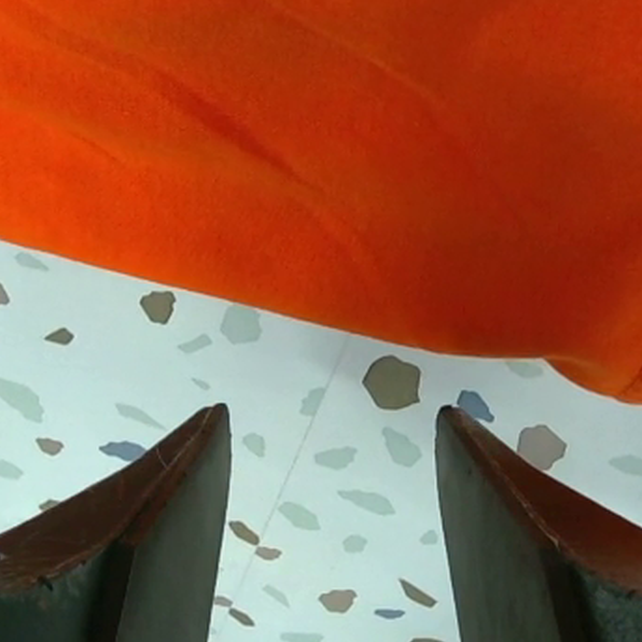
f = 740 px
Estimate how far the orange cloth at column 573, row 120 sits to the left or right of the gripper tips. 4.0 cm to the right
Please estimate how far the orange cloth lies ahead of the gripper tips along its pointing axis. 2.1 cm
